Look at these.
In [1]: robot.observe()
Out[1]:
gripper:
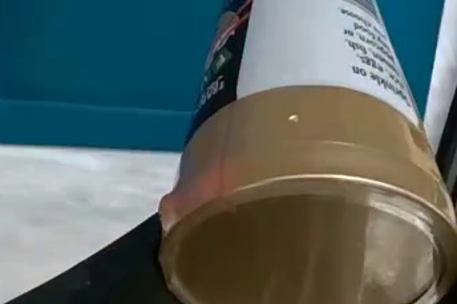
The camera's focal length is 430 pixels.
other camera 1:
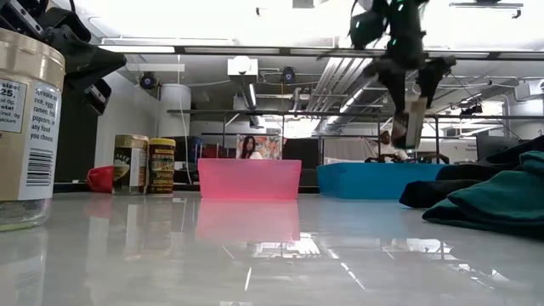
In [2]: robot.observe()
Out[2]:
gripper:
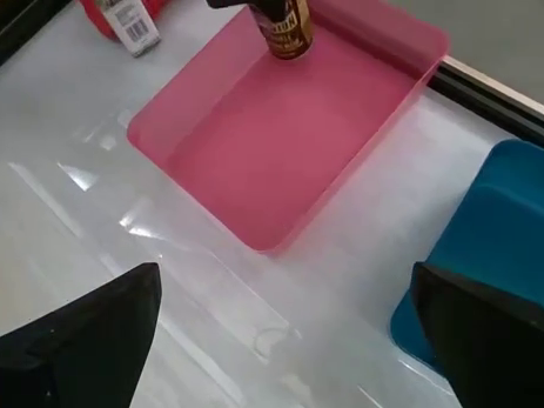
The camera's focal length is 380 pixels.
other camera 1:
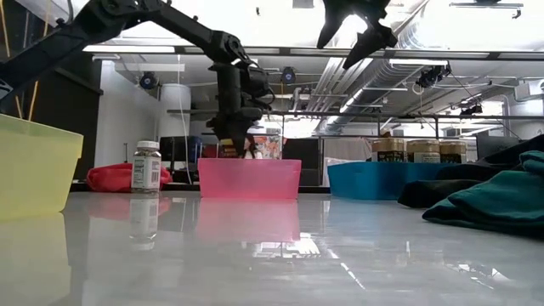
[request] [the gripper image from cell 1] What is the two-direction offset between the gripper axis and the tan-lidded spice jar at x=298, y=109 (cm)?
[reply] Translate 0cm to the left and 3cm up.
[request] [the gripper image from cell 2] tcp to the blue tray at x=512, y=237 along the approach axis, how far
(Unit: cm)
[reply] Close to 20cm.
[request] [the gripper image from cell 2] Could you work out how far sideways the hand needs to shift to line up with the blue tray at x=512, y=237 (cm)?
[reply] 21cm to the right to line up with the blue tray at x=512, y=237.
